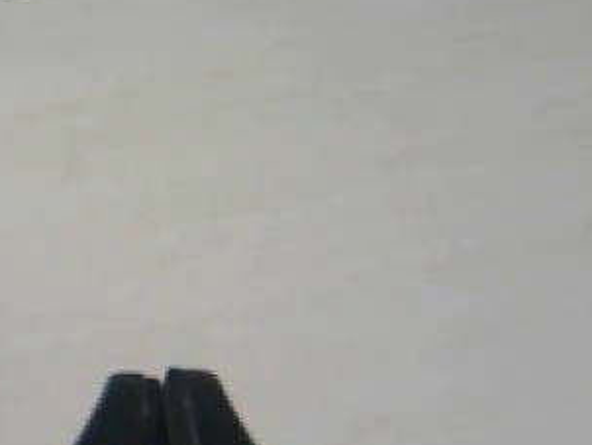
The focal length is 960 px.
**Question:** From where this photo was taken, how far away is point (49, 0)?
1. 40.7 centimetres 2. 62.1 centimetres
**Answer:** 2.

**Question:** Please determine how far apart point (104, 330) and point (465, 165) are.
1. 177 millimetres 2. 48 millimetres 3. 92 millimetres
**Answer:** 1.

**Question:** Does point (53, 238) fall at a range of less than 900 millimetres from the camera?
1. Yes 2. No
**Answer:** 1.

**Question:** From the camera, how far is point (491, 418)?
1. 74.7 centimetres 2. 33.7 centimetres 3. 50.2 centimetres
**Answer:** 2.

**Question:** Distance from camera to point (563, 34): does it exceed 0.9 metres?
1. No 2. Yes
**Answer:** 1.

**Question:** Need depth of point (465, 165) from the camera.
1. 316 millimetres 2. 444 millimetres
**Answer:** 2.

